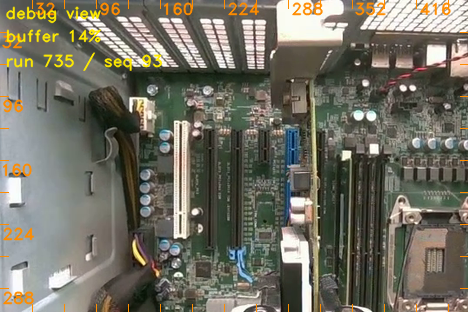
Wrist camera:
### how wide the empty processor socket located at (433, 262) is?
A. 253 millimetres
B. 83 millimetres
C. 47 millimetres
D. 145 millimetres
C

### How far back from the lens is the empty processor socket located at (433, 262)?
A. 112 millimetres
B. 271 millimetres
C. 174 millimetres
B

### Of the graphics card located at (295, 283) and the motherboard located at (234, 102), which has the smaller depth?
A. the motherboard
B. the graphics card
B

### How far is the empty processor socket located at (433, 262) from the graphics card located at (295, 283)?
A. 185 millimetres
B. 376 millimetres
A

